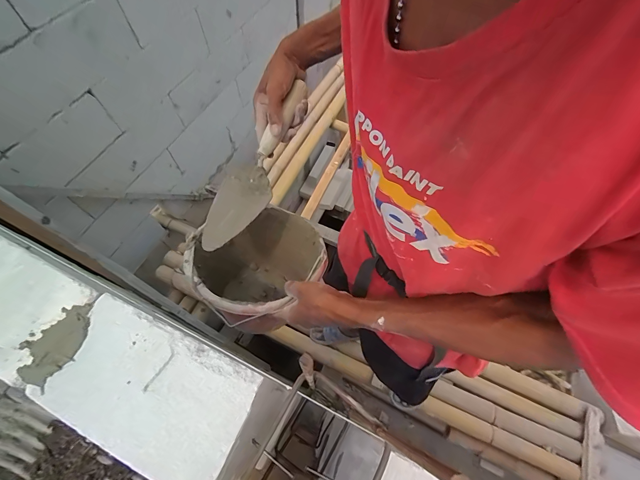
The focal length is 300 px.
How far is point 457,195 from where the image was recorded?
0.19 meters

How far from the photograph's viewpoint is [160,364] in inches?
10.49

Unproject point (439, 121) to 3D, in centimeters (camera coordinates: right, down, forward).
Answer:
(6.8, -6.7, 16.8)

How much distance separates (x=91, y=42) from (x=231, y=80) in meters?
0.75

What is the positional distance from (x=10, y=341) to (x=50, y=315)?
0.04m

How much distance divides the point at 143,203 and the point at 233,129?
68.4cm

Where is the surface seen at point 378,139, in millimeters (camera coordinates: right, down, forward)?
(47, -80, 235)

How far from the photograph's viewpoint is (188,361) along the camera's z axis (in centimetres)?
26.8

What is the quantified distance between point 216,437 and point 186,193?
5.129ft

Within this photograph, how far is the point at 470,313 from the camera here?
30.3 centimetres

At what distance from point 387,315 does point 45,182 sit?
1184 millimetres

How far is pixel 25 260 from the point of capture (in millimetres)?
309

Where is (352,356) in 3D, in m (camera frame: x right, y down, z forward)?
(0.130, 0.466, 1.186)

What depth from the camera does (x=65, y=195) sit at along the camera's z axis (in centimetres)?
103.3

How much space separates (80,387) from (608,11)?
40.2 centimetres

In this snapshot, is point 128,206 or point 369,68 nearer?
point 369,68

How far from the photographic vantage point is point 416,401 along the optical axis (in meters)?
0.72

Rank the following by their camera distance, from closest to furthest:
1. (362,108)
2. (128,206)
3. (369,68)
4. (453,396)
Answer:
(369,68) < (362,108) < (453,396) < (128,206)

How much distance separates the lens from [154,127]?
1.29 metres

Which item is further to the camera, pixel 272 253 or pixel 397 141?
pixel 272 253

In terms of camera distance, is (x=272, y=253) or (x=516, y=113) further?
(x=272, y=253)

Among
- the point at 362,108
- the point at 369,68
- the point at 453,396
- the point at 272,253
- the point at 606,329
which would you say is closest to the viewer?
the point at 606,329

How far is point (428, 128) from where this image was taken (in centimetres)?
17.8
